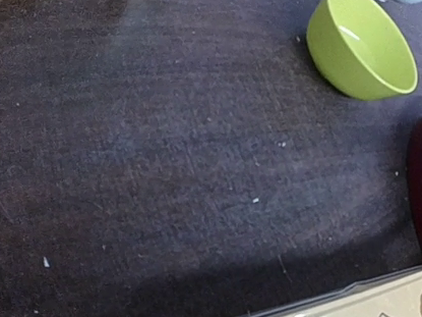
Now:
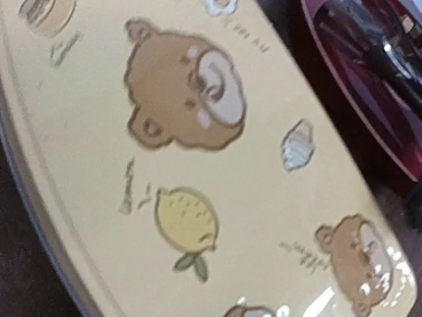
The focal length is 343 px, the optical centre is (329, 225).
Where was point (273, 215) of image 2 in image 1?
out of view
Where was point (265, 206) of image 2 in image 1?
out of view
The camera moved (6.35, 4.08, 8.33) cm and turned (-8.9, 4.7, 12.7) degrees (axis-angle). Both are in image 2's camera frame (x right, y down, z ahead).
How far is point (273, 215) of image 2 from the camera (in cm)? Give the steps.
In image 1: out of view, so can't triangulate
Depth by eye: about 11.1 cm
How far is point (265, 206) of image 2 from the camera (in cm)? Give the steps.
In image 1: out of view, so can't triangulate
Depth by eye: about 10.9 cm
